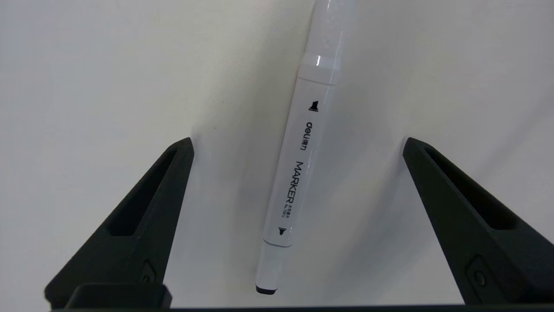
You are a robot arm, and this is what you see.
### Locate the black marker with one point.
(298, 173)

